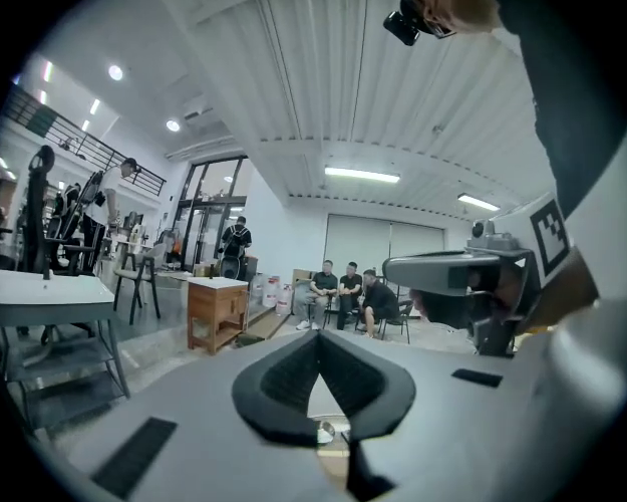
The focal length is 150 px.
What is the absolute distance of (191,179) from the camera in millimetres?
4948

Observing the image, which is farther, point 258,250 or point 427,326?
point 258,250

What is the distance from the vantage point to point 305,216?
385.8 cm

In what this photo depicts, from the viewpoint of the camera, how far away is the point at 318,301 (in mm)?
2445

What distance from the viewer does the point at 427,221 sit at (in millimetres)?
3479

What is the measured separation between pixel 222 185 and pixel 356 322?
5925 millimetres

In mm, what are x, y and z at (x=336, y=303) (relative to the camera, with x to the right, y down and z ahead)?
(536, 1228, 3376)

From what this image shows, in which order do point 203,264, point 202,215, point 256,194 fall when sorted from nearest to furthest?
point 203,264
point 256,194
point 202,215

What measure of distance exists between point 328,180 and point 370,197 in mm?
1174

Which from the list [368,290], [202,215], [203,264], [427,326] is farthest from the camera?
[202,215]

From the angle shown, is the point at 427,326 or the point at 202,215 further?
the point at 202,215

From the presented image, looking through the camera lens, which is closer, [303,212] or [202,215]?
[303,212]

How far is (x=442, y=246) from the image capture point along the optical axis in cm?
348.5

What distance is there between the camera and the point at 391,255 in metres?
3.65

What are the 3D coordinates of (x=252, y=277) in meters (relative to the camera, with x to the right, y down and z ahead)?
(-1.382, 0.604, 3.244)

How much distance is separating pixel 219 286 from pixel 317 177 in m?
2.63

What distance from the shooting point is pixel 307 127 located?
169.9cm

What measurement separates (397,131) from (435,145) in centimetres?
62.2

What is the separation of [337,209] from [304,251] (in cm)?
138.1

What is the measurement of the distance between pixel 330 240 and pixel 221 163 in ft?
17.45

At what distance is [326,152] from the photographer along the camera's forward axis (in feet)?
6.75

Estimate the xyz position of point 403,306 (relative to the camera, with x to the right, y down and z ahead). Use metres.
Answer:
(1.596, 0.990, 2.353)

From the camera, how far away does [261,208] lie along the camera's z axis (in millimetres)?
4006
